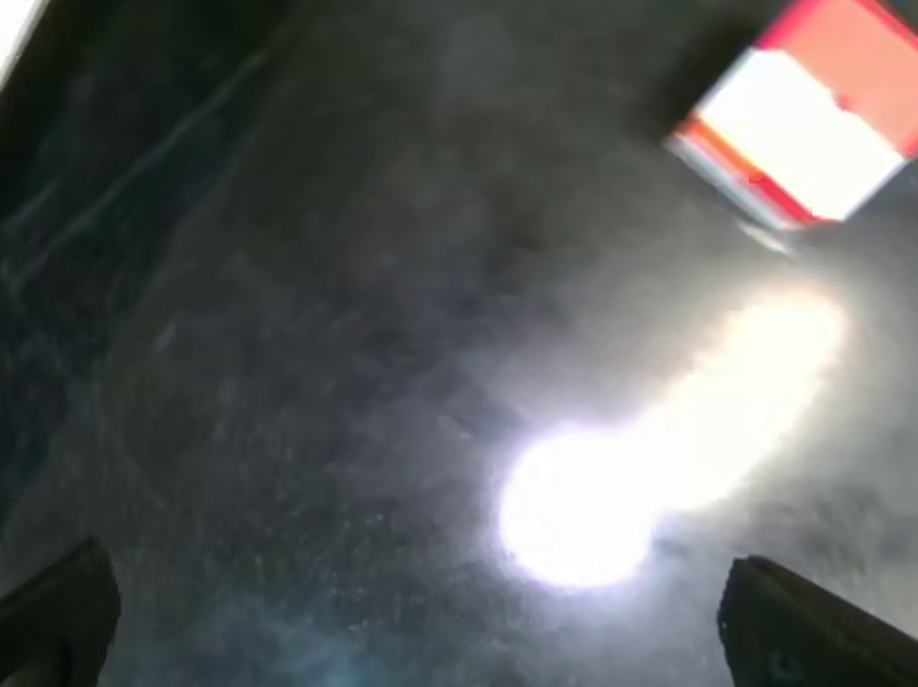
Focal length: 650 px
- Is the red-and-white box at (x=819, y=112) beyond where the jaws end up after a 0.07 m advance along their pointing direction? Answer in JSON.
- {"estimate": true}
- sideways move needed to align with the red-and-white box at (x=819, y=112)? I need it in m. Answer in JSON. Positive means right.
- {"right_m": 0.114}
